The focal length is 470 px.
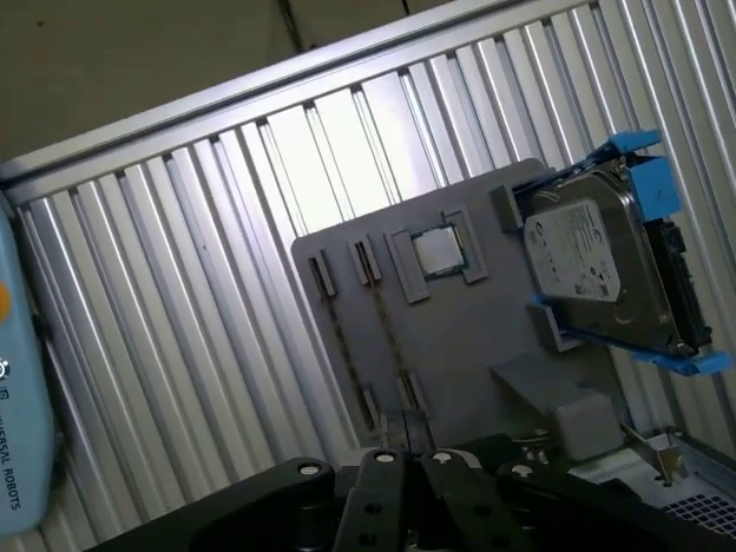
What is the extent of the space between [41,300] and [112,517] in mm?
183

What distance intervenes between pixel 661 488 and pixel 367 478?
0.32 m

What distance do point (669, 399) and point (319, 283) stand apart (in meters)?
0.30

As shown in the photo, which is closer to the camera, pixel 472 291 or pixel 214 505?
pixel 214 505

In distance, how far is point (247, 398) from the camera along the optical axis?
37.0cm

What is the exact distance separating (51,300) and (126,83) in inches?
27.65

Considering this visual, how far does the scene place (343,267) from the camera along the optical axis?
0.36m

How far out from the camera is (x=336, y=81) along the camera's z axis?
364 millimetres

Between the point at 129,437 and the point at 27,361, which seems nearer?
the point at 27,361

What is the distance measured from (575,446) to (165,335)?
300 millimetres

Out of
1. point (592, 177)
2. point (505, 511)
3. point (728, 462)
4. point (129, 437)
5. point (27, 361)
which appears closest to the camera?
point (505, 511)

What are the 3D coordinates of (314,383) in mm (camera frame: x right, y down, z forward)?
(-43, 86, 370)

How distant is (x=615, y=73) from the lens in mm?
366

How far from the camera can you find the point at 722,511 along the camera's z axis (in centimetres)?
28.9

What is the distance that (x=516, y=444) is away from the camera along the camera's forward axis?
320mm

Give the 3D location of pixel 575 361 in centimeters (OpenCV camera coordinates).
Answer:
(16.3, 6.7, 36.4)

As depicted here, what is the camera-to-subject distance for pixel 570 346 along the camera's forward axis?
0.33 metres

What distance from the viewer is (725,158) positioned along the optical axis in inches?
14.38

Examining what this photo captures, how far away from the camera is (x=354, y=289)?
0.36 m

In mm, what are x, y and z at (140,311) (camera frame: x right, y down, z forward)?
(-180, 29, 368)

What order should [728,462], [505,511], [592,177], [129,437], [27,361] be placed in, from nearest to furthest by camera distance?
1. [505,511]
2. [592,177]
3. [728,462]
4. [27,361]
5. [129,437]

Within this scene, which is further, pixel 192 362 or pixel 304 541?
pixel 192 362

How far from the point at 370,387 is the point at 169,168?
23.6cm
